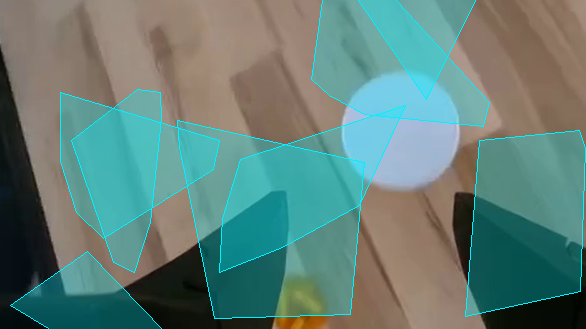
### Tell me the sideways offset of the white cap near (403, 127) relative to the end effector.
About 13 mm right.

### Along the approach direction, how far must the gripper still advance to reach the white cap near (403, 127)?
48 mm more.

